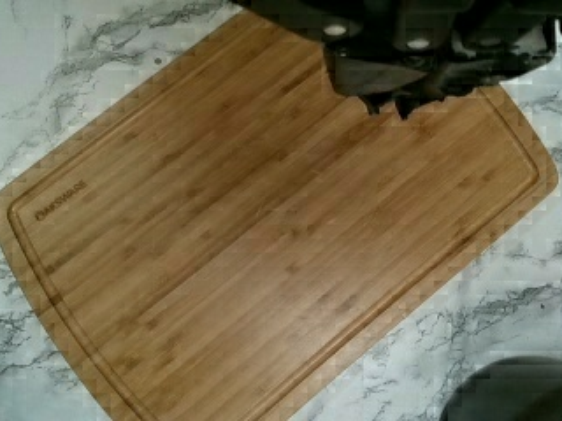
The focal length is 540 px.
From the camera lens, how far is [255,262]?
0.446 m

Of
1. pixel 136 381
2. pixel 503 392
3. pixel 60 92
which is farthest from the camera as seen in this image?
pixel 60 92

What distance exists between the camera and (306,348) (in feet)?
1.434

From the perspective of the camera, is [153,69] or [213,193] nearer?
[213,193]

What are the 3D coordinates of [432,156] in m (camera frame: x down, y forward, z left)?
(-0.045, 0.456, -0.129)

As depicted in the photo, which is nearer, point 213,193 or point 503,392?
point 503,392

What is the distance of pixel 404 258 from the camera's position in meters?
0.444

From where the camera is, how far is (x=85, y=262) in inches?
17.88

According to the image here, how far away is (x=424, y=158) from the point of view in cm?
45.6

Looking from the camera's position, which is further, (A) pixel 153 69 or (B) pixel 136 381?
(A) pixel 153 69

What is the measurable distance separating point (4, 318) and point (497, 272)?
0.413 m

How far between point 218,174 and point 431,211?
181 millimetres

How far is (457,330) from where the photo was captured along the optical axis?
1.472ft

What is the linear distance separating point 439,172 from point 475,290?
0.103m

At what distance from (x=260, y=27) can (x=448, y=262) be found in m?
0.261

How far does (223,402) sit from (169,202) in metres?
0.168

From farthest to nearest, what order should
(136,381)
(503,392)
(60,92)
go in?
(60,92)
(136,381)
(503,392)

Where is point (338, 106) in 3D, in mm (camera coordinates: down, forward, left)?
(-90, 466, -49)

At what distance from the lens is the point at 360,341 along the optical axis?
44.0cm

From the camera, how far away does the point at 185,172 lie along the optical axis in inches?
18.18

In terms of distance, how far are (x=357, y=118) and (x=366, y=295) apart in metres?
0.150

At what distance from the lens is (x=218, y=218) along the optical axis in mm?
453

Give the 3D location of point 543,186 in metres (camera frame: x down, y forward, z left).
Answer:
(-0.020, 0.454, -0.222)
